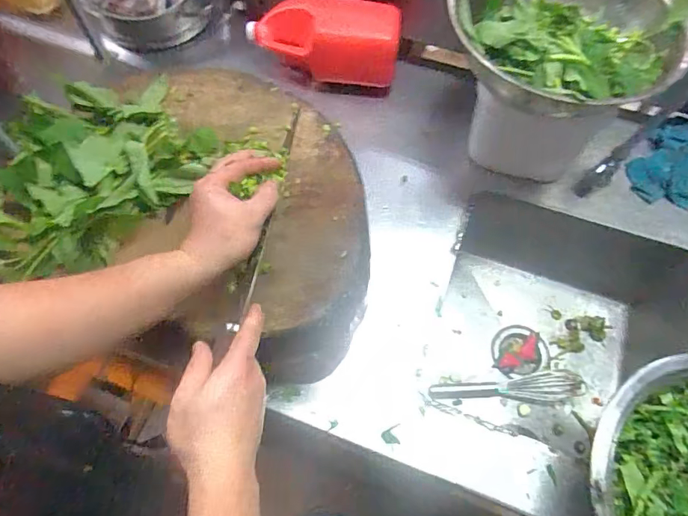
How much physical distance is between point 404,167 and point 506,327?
42.5 cm

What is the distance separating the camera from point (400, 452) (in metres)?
0.659

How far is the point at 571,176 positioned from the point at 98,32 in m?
1.028

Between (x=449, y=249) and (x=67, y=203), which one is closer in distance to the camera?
(x=67, y=203)

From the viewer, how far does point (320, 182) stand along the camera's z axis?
61.7cm

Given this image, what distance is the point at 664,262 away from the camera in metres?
0.868

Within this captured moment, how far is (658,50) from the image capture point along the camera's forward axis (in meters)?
0.675

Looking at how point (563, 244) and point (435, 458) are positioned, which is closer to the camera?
point (435, 458)

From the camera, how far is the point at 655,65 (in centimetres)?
66.1

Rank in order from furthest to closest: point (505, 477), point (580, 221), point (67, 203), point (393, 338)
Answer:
1. point (580, 221)
2. point (393, 338)
3. point (505, 477)
4. point (67, 203)

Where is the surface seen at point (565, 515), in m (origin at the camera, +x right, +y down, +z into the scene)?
(0.302, 0.351, 0.616)

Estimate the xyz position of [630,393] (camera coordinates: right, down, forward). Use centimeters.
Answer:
(38.0, 18.0, 59.9)

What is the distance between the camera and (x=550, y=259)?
976 mm

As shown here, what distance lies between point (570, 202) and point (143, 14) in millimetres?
953

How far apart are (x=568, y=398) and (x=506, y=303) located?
0.226 m

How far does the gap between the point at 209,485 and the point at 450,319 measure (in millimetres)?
720

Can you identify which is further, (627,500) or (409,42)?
(409,42)

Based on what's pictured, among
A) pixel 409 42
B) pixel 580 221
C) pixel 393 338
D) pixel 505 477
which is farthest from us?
pixel 409 42

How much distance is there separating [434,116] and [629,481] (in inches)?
26.78

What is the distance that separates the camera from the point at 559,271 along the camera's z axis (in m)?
0.995

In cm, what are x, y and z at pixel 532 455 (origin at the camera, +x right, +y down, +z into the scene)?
(27.0, 28.4, 64.9)

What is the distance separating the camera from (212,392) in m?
0.370

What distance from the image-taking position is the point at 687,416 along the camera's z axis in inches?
23.83
